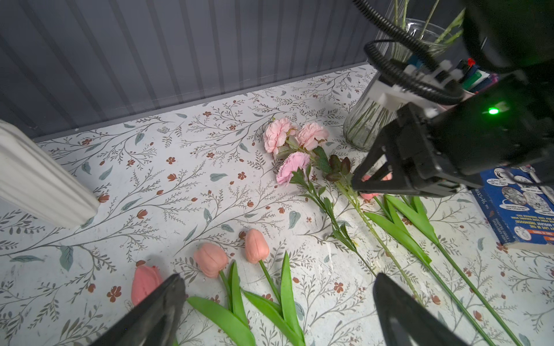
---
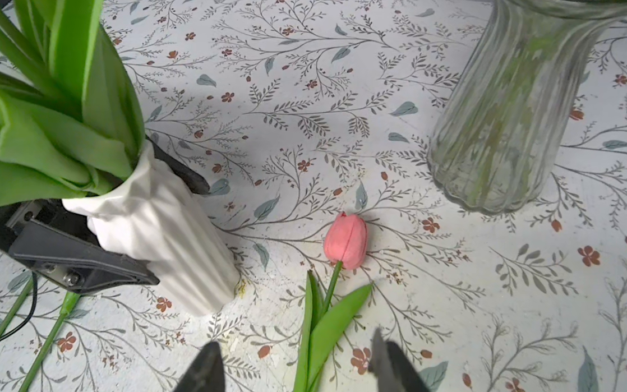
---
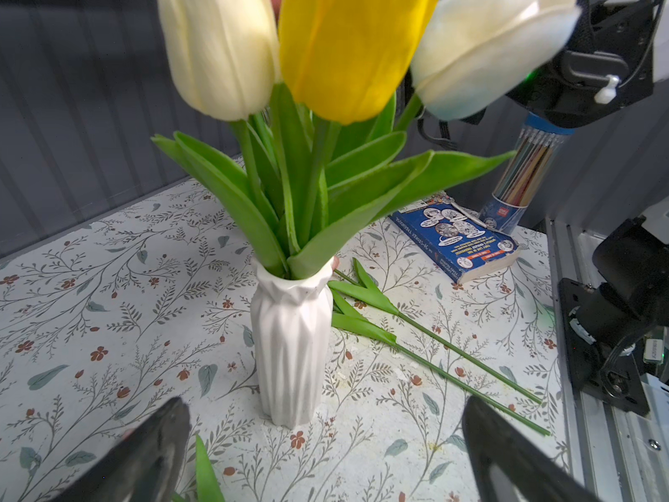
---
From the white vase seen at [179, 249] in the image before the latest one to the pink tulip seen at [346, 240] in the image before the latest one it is 0.14 metres.
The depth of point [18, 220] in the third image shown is 0.40 metres.
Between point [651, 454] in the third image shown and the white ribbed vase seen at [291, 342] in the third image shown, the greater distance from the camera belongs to point [651, 454] in the third image shown.
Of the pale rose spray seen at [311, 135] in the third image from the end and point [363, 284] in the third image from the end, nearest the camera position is point [363, 284] in the third image from the end.
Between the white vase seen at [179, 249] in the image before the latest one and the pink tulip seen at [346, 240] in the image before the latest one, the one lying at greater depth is the pink tulip.
